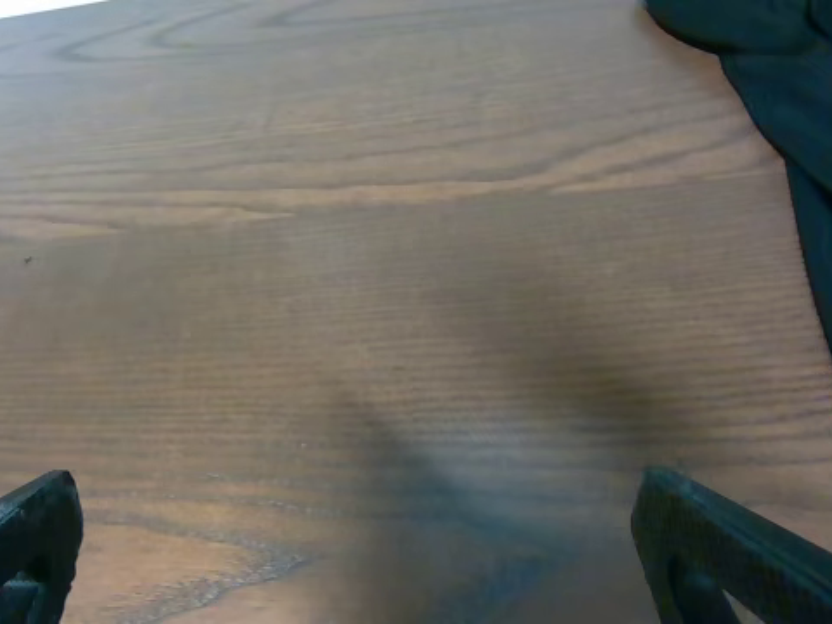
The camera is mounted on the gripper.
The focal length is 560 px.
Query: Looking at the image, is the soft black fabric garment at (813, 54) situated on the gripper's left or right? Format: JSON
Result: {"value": "right"}
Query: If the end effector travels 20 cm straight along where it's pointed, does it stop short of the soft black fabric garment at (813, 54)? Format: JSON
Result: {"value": true}
